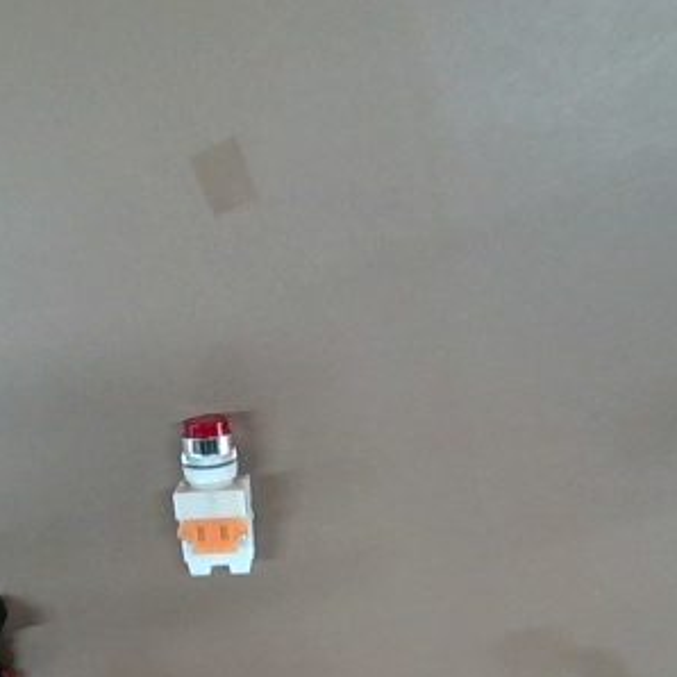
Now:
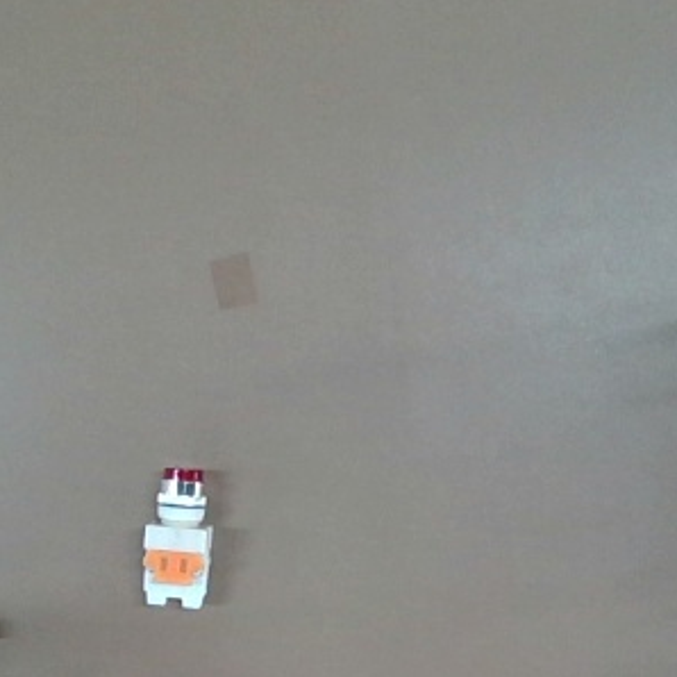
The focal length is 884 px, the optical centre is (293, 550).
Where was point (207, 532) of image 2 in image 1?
[245, 487]
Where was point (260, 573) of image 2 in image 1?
[311, 518]
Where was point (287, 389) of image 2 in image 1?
[311, 302]
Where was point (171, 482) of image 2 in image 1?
[193, 441]
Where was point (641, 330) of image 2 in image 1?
out of view
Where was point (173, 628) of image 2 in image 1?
[225, 591]
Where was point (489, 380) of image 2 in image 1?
[559, 252]
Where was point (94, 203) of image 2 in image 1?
[34, 104]
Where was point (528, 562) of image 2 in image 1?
[622, 463]
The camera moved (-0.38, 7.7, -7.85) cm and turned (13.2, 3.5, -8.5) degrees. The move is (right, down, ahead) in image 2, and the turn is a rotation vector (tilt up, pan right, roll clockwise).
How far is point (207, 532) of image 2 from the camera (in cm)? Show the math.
Same point in image 1: (245, 487)
Lens distortion: small
Corrected for the turn = (245, 487) rotated by (-13.2, -3.5, 8.5) degrees = (185, 681)
Parallax in y = 681 - 532 = 149 px
Pixels from centre = 681 - 550 = 131 px
Depth = (focal length * move down - pixels from centre * move ahead) / parallax = (884 * 7.7 - 131 * (-7.85)) / 149 = (6806.8 - (-1028.35)) / 149 = 7835.15 / 149 = 52.6 cm
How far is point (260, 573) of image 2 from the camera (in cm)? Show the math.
Same point in image 1: (311, 518)
Lens distortion: small
Corrected for the turn = (311, 518) rotated by (-13.2, -3.5, 8.5) degrees = (246, 722)
Parallax in y = 722 - 573 = 149 px
Pixels from centre = 722 - 550 = 172 px
Depth = (focal length * move down - pixels from centre * move ahead) / parallax = (884 * 7.7 - 172 * (-7.85)) / 149 = (6806.8 - (-1350.2)) / 149 = 8157 / 149 = 54.7 cm
